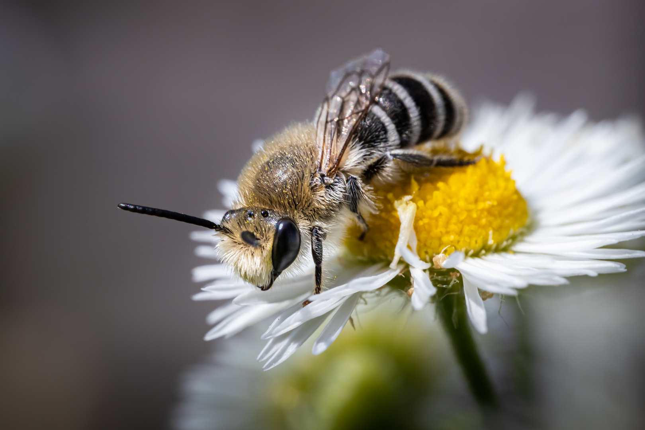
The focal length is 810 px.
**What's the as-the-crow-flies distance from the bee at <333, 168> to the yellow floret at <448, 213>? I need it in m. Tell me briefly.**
Close to 0.005 metres.

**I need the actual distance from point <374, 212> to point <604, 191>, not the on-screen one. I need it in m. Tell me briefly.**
approx 0.010 metres

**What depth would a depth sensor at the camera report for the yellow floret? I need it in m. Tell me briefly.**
It's about 0.030 metres away.

